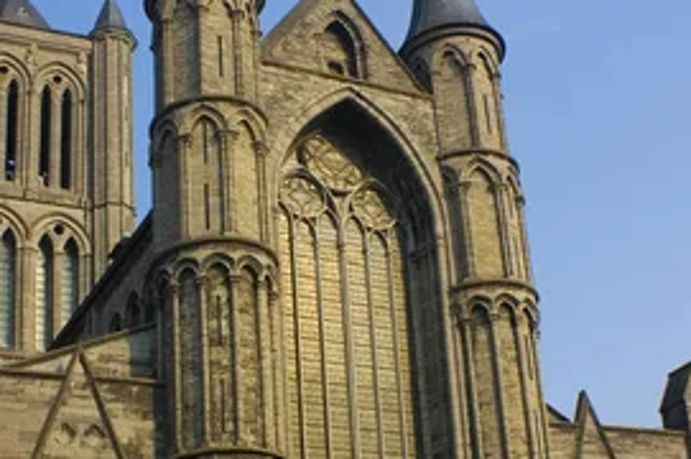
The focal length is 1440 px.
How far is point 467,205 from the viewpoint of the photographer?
2632 cm

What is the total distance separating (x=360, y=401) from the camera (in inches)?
973

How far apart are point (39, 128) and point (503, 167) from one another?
94.3 ft

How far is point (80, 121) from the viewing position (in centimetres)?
5285

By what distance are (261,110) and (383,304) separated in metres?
4.15

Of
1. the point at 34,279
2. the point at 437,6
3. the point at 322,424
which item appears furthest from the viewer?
the point at 34,279

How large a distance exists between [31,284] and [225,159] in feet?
84.0

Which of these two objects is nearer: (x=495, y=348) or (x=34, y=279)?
(x=495, y=348)

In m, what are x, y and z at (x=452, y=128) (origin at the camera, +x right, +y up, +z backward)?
(1.99, 1.88, -27.17)

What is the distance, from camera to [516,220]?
87.5 feet

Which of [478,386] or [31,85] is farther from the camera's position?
[31,85]

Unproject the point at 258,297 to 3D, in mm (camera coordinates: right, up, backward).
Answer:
(-1394, -1086, -23106)

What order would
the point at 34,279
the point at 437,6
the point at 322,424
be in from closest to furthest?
the point at 322,424 → the point at 437,6 → the point at 34,279

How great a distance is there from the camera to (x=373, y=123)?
87.3 feet

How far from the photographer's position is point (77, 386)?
72.2 ft

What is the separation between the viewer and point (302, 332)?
81.1ft

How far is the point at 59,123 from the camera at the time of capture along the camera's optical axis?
52.4 meters

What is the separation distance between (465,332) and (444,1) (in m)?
7.19

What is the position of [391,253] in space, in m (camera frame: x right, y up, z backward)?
(0.84, -0.45, -26.50)

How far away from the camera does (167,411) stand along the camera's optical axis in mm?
22360

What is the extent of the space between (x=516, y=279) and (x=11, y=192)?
91.4ft

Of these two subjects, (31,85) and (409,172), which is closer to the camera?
(409,172)

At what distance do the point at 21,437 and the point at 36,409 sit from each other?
513mm
